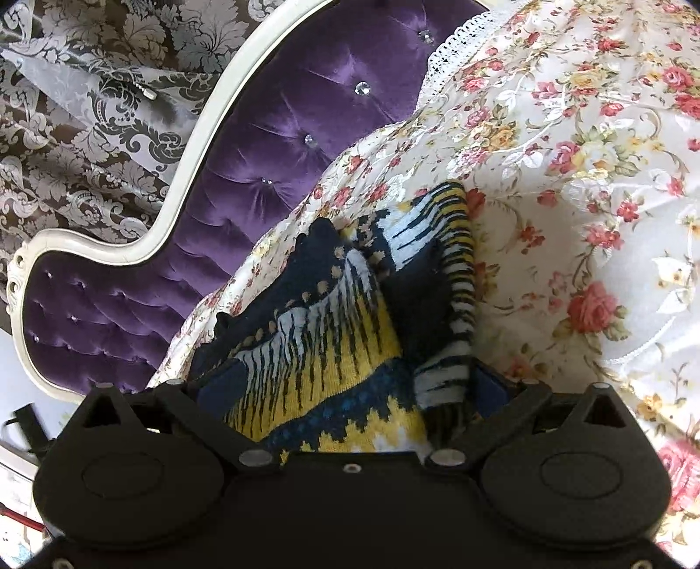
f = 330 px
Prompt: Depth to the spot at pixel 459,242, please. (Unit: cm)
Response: Approx. 15.5 cm

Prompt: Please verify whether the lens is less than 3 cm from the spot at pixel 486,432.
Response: Nope

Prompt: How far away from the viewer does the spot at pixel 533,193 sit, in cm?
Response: Approx. 14.7 cm

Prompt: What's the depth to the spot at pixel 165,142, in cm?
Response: Approx. 39.1 cm

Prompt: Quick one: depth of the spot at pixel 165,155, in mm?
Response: Approx. 411 mm

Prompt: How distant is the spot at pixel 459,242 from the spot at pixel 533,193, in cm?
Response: Approx. 5.0 cm

